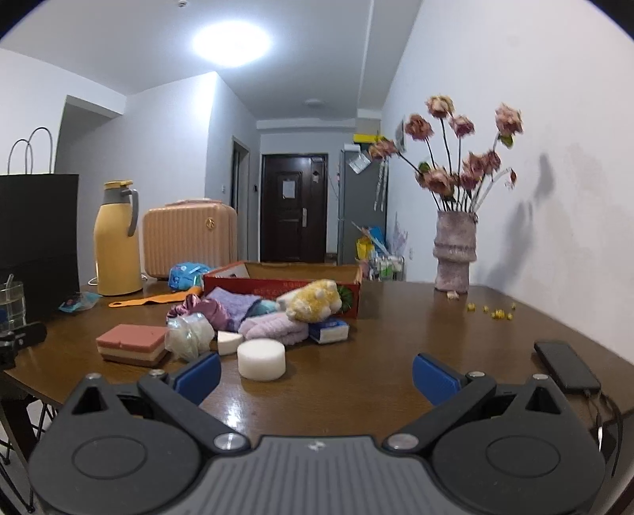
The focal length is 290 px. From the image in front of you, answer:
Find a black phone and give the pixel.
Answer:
(567, 367)

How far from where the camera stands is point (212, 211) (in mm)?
811

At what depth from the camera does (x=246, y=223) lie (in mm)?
4459

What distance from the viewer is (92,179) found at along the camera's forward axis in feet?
9.40

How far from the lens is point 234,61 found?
7.947ft

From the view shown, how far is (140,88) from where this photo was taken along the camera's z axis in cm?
258.9

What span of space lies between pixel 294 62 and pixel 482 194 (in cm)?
280.4

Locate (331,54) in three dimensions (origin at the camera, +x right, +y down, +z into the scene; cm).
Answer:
(13.7, -241.7, 237.9)

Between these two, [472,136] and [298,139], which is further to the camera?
[298,139]

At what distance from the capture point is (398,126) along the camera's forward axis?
2.40 meters

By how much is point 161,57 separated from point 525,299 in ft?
11.66

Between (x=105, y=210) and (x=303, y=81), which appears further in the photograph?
(x=303, y=81)

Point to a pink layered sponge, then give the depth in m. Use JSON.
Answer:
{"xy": [133, 343], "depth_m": 0.330}

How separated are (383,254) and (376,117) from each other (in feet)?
7.25

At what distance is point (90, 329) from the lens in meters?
0.43

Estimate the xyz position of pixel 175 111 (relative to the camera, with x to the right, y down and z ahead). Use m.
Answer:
(-1.644, -2.010, 2.681)

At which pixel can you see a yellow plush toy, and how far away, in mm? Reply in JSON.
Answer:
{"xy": [313, 305], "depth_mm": 428}

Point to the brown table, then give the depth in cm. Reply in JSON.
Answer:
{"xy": [377, 380], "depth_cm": 34.0}

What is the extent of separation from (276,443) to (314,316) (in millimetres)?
374

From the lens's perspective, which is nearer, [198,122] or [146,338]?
[146,338]

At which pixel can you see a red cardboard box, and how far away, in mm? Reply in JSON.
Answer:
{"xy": [277, 287], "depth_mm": 567}

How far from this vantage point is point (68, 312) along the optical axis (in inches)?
19.67

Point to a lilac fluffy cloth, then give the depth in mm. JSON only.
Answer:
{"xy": [274, 329], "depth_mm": 408}
